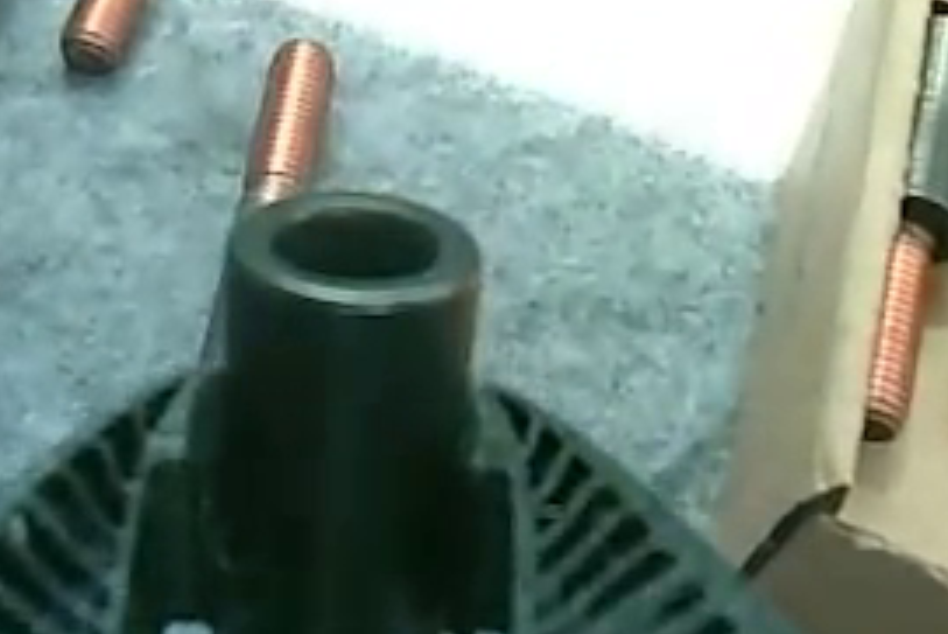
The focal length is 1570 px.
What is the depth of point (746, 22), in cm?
25.3
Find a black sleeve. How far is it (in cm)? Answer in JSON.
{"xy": [344, 418], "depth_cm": 11.1}
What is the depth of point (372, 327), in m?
0.109
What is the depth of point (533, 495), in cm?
11.1
